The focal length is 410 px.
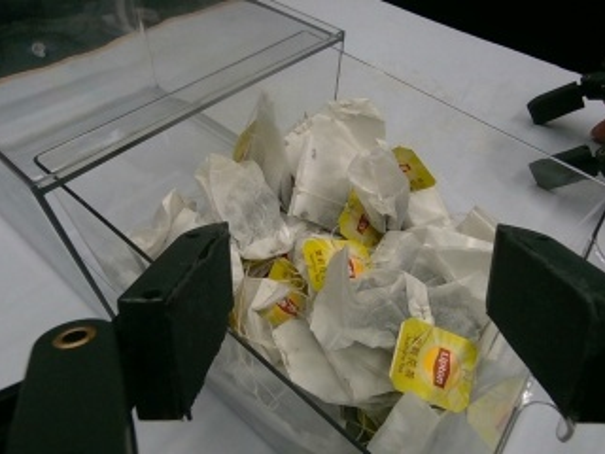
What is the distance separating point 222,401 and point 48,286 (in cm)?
11.9

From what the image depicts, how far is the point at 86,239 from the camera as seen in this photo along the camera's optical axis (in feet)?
0.483

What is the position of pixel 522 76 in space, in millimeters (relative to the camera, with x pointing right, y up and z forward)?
(230, 157, 416)

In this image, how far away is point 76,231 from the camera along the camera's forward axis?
14.3cm

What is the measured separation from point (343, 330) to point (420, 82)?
0.328m

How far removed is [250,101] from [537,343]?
0.149m

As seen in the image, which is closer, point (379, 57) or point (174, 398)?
point (174, 398)

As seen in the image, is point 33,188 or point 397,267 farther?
point 397,267

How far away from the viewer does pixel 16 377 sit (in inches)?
7.77

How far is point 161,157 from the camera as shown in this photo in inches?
8.06

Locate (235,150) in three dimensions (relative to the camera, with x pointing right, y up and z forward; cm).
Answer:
(-3.3, 3.8, 20.4)

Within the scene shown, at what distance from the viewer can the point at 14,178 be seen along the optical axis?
0.451 ft

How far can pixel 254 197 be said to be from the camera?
19.1 centimetres

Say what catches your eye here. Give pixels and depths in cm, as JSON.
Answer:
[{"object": "box", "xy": [63, 122], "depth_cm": 32.1}, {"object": "tea bags", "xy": [341, 258], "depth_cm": 15.4}]

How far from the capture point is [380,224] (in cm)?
19.2

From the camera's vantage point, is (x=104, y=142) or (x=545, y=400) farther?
(x=545, y=400)

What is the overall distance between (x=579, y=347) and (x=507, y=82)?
1.357 ft

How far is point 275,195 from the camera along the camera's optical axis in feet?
0.647
